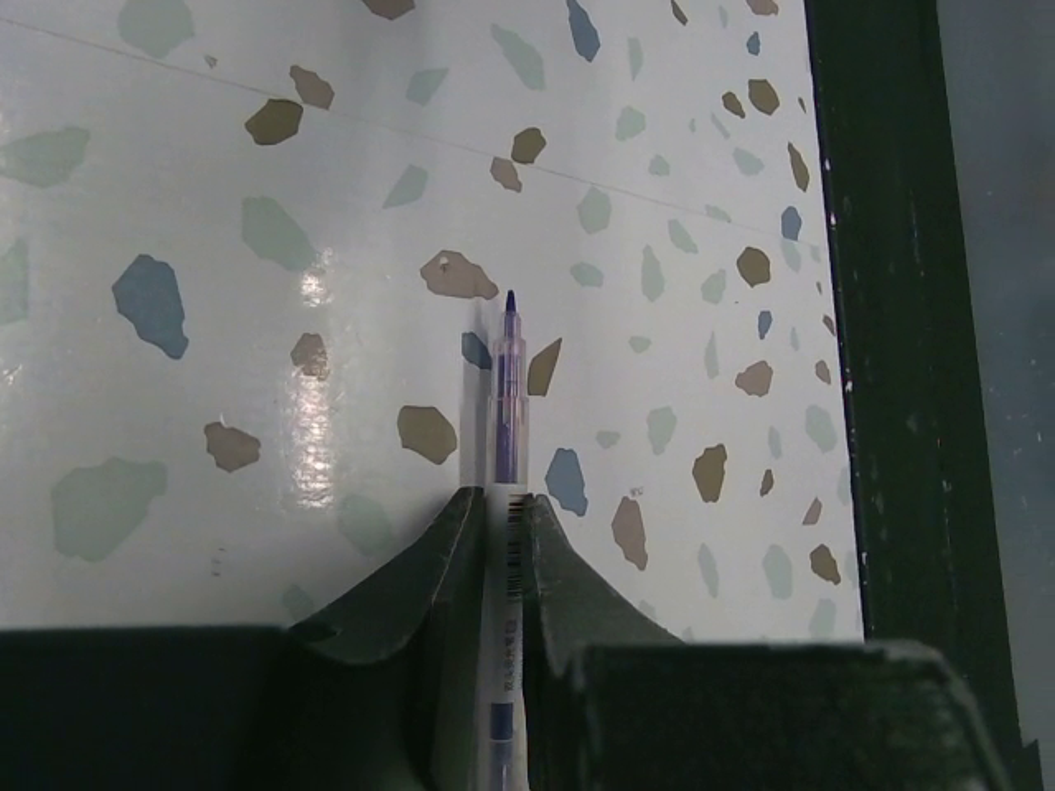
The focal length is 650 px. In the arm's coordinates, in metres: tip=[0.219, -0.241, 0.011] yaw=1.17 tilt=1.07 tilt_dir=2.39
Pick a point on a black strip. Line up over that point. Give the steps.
Black strip: pixel (899, 330)
Spot straight below the gripper: (496, 506)
Offset right in the picture ≈ 0.204 m
Offset up in the picture ≈ 0.071 m
Picture right, in the arm's axes = (cos(yaw), sin(yaw)) = (cos(1.17), sin(1.17)) = (0.390, 0.921)
Picture up, in the arm's axes = (-sin(yaw), cos(yaw)) = (-0.921, 0.390)
Move = offset right × picture right + offset up × picture up = 0.204 × (0.390, 0.921) + 0.071 × (-0.921, 0.390) = (0.014, 0.216) m
Target = tip + move = (0.219, -0.241) + (0.014, 0.216) = (0.233, -0.025) m
Length of the move = √(0.014² + 0.216²) = 0.216 m
Already lined up (within 0.02 m)? 0.216 ≥ 0.02, so no
